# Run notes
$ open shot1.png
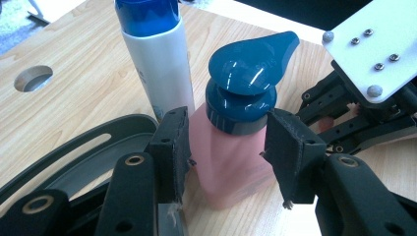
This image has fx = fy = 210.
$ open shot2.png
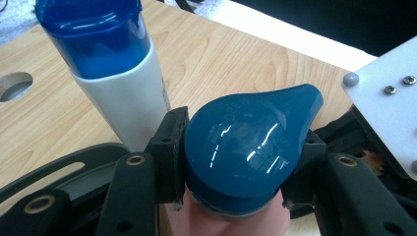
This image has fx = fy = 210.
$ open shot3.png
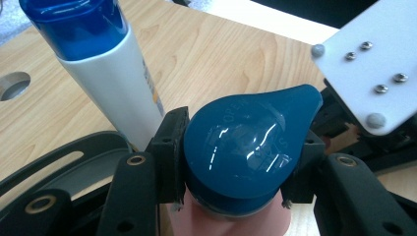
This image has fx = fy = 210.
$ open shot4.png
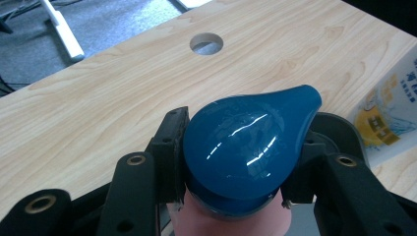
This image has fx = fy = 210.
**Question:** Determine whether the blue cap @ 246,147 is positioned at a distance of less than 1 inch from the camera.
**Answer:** Nope.

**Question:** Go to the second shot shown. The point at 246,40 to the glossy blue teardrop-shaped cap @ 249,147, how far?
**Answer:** 10.8 inches.

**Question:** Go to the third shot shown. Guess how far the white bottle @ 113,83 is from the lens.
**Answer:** 3.9 inches.

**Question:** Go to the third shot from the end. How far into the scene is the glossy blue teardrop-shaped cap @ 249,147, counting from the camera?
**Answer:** 2.9 inches.

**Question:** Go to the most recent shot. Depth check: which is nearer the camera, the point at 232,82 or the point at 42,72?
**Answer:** The point at 232,82.

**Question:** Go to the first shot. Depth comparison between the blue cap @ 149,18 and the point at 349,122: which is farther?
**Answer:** The point at 349,122.

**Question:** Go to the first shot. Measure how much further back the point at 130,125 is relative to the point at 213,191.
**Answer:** 3.0 inches.

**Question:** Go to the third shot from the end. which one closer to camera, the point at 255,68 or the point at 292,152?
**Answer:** The point at 292,152.

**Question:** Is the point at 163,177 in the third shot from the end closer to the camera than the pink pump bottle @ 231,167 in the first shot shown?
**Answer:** Yep.

